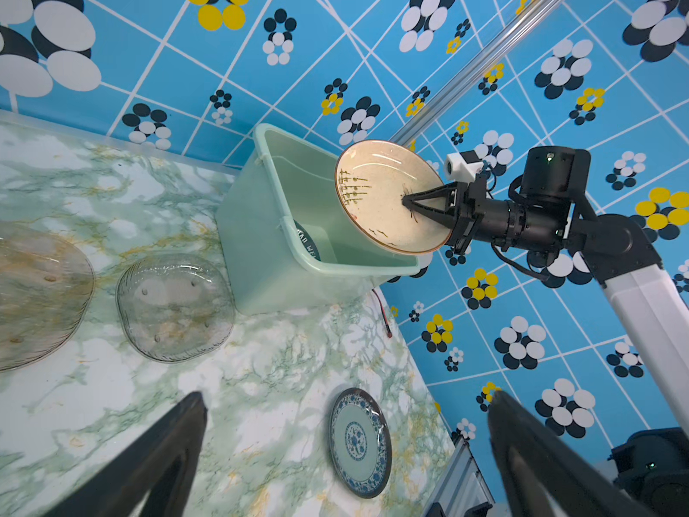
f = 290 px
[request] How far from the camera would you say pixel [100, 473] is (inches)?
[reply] 2.5 inches
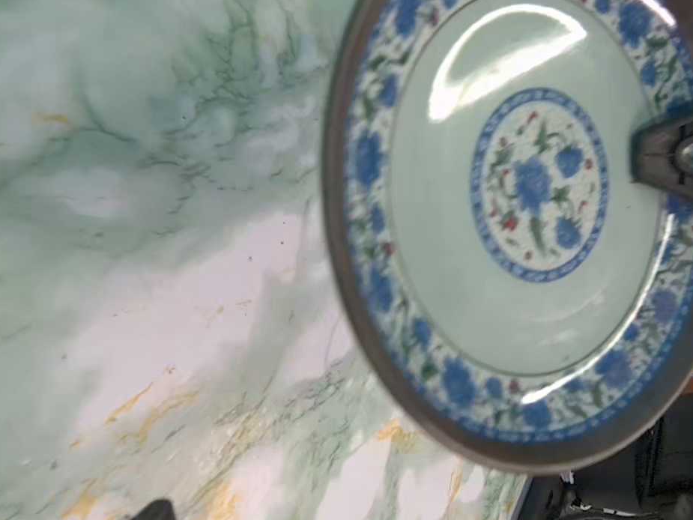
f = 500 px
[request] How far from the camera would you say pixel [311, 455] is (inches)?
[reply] 9.4 inches
